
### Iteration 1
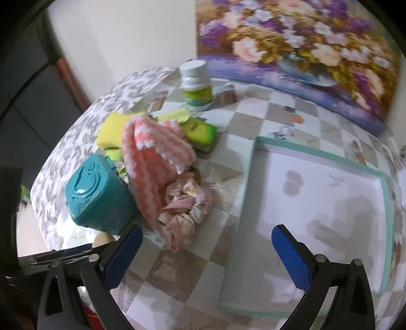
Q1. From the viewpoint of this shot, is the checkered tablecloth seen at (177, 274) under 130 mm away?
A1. No.


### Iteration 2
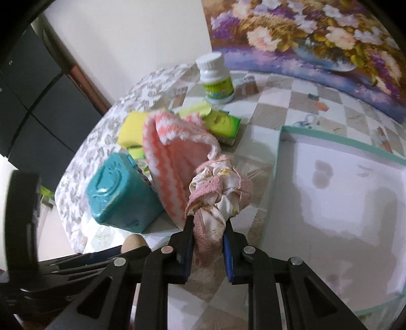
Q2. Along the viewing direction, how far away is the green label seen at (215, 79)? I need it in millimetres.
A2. I'd say 246 mm.

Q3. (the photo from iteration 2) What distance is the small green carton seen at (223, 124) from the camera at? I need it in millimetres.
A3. About 230 mm from the camera.

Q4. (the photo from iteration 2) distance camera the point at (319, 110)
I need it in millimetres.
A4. Estimated at 223 mm.


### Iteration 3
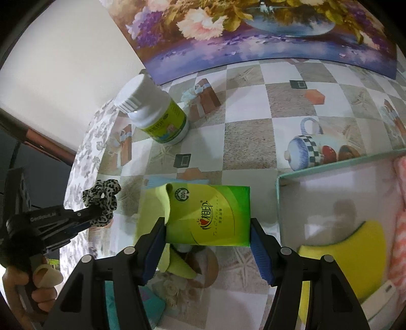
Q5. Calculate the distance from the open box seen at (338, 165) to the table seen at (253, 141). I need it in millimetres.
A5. I get 101 mm.


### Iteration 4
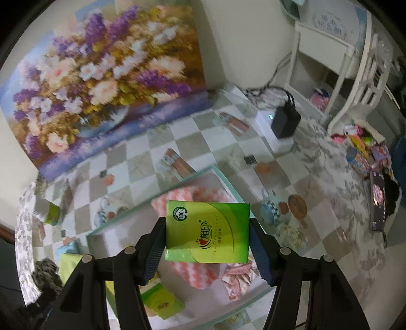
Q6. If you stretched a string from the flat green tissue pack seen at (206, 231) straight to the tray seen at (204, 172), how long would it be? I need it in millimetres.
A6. Just about 193 mm.

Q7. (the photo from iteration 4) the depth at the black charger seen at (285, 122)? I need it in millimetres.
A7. Its depth is about 260 mm.

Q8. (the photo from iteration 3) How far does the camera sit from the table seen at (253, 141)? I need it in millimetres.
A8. It's roughly 176 mm from the lens.

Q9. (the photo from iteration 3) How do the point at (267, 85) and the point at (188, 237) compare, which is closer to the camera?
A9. Going with the point at (188, 237).

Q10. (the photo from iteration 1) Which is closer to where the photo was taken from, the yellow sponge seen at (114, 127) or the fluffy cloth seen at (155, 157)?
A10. It looks like the fluffy cloth is nearer.

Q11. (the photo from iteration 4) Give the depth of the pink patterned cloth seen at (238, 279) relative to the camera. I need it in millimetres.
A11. Approximately 194 mm.

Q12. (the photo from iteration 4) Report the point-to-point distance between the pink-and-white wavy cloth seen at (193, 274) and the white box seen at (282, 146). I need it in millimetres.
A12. Around 304 mm.

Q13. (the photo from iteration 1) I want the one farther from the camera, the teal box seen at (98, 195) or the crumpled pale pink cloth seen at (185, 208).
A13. It's the crumpled pale pink cloth.

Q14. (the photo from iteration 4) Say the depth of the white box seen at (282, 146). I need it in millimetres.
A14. Estimated at 309 mm.

